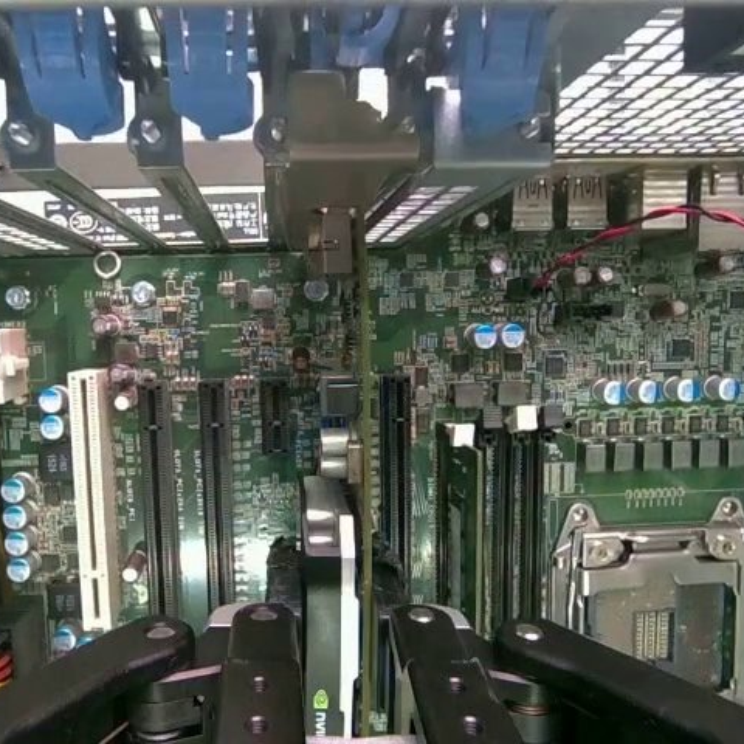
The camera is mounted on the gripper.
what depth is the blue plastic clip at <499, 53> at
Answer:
Approximately 84 millimetres
